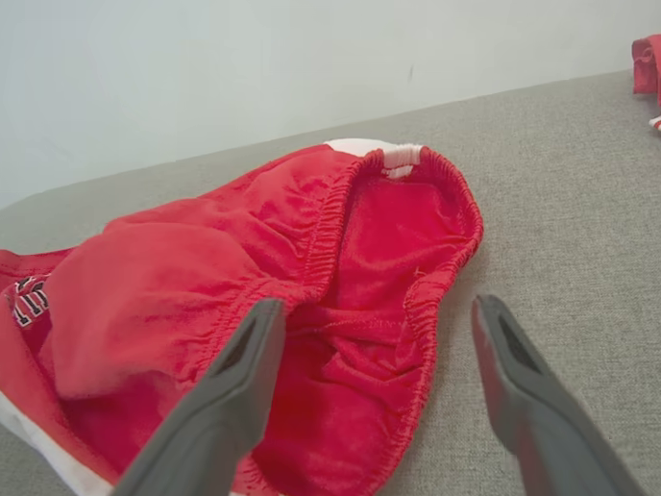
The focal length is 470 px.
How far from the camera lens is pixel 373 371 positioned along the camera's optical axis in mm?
185

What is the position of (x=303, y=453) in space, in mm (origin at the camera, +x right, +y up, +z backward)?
(-10, -77, -172)

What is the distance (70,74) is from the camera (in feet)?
2.44

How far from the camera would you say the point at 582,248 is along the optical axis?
0.21 metres

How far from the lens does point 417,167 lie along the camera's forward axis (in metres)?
0.24

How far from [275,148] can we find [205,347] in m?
0.34

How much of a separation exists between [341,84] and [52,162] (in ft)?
1.68

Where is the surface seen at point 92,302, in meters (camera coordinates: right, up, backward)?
(-0.095, -0.022, -0.201)

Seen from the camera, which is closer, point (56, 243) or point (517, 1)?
point (56, 243)

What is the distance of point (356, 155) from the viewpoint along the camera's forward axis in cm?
26.5

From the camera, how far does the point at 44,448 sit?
19.5cm

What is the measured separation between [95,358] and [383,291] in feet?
0.38

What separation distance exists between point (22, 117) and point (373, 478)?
2.840 ft

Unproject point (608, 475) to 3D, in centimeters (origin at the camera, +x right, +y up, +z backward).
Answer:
(3.9, -3.2, -5.8)

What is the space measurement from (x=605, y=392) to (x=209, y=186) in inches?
13.82

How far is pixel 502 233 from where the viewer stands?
0.771 feet

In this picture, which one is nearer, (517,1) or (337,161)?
(337,161)

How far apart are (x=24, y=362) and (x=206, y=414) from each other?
19.7cm

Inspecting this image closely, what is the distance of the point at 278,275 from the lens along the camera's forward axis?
222 millimetres

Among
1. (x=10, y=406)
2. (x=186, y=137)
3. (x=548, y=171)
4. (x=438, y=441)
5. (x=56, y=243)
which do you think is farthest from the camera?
(x=186, y=137)

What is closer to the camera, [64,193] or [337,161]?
[337,161]

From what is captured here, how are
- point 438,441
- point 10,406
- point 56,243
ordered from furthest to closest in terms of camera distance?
point 56,243, point 10,406, point 438,441

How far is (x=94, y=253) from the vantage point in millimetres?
216
